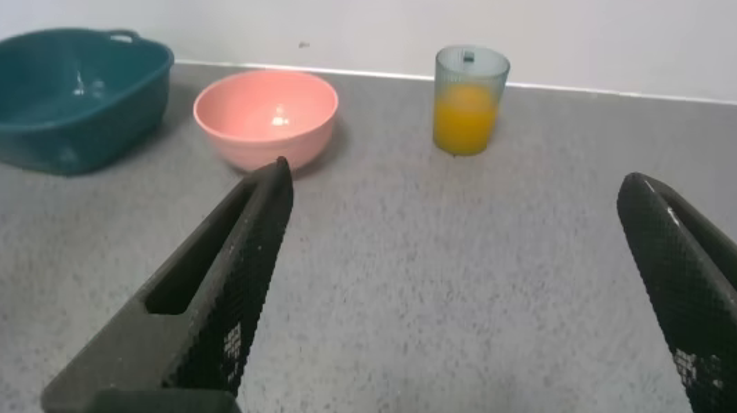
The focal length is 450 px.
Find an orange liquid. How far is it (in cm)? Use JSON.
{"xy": [465, 116], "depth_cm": 51.0}
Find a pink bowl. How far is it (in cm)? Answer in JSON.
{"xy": [264, 109], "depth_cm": 53.7}
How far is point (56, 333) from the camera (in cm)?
34.2
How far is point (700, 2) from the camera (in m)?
0.619
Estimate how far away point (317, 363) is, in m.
0.338
